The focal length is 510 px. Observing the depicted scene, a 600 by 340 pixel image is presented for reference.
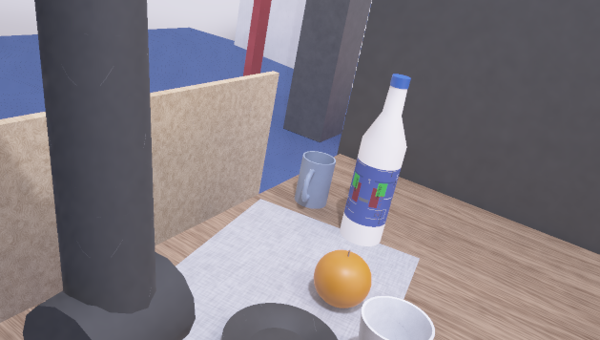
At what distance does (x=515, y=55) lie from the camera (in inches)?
41.64

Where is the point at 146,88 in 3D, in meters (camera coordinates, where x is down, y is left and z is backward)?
(-0.062, 0.117, -0.379)

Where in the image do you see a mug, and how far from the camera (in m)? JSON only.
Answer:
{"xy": [315, 180], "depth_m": 0.989}

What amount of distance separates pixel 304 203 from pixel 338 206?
7.5cm

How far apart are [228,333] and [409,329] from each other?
22.1 cm

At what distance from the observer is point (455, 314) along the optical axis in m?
0.790

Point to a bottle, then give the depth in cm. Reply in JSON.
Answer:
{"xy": [377, 170], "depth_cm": 86.1}

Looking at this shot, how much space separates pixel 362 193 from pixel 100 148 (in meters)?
0.584

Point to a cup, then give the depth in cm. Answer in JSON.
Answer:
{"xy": [396, 328], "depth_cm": 64.0}

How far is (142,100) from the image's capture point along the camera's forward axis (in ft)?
1.230

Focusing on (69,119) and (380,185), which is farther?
(380,185)

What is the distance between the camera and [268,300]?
0.731m

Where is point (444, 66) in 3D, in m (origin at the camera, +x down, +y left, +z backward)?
(-0.228, -0.318, -1.135)

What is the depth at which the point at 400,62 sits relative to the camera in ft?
3.887

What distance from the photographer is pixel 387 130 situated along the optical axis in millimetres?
845

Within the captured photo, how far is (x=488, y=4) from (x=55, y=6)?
94.3 centimetres

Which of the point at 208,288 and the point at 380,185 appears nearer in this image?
the point at 208,288

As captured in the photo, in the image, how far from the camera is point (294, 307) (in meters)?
0.702

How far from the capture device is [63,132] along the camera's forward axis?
0.357 metres

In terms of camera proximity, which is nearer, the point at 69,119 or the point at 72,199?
the point at 69,119
